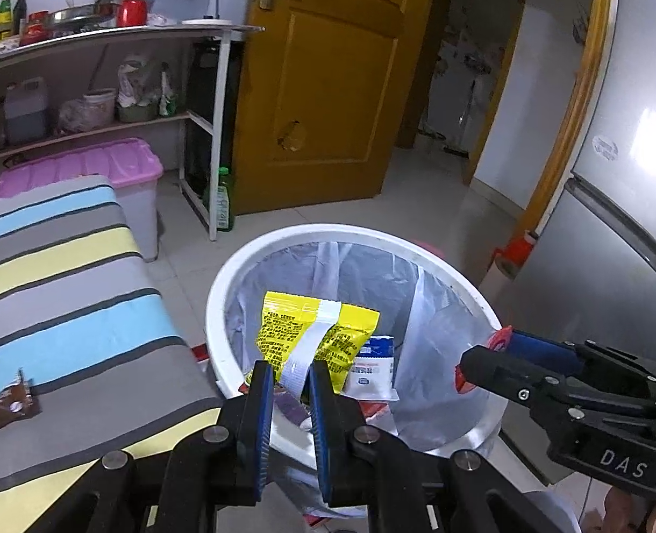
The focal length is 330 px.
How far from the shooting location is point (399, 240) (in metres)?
0.34

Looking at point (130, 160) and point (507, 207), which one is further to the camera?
point (507, 207)

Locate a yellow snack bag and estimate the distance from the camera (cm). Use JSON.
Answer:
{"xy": [315, 334], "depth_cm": 12.8}

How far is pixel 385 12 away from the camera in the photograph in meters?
1.03

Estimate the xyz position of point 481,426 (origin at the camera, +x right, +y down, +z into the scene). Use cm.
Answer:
(10.2, 10.0, 17.9)

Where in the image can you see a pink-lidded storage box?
(102,171)

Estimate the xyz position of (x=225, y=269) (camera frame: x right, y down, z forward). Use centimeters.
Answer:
(-7.8, 0.2, 24.3)

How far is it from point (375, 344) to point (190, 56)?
1.25 meters

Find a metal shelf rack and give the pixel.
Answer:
(223, 96)

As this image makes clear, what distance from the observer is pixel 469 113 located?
10.265 feet

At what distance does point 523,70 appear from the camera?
5.485ft

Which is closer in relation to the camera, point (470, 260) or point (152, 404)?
point (152, 404)

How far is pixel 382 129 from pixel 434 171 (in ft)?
3.77

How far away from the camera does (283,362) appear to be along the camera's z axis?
12.0 cm

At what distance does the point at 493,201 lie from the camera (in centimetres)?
225.7

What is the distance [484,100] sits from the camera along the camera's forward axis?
2.97m

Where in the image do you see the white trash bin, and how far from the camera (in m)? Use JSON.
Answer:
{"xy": [232, 274], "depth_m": 0.242}

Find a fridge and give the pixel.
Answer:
(620, 176)

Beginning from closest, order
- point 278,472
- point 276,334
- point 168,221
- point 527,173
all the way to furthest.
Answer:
point 276,334, point 278,472, point 168,221, point 527,173

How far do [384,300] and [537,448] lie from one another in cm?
73.9

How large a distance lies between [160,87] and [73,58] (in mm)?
384

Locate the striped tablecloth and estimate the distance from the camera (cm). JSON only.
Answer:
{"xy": [44, 295], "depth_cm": 18.2}

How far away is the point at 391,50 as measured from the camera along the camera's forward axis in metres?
1.17
